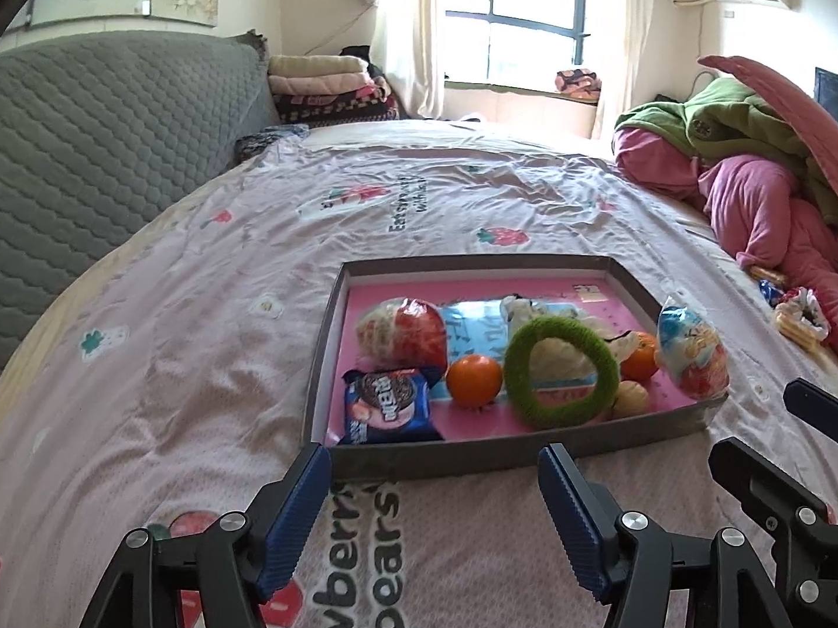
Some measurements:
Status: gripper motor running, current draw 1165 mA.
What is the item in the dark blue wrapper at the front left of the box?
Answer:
A pack of cookies
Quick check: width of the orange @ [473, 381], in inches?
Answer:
1.5
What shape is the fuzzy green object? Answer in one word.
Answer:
Ring
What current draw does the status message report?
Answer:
1165 mA
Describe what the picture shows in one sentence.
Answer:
A shallow box holding fruit, packaged snacks and a fuzzy green ring sits on a patterned bed cover in a bedroom, with black gripper jaws in the foreground.
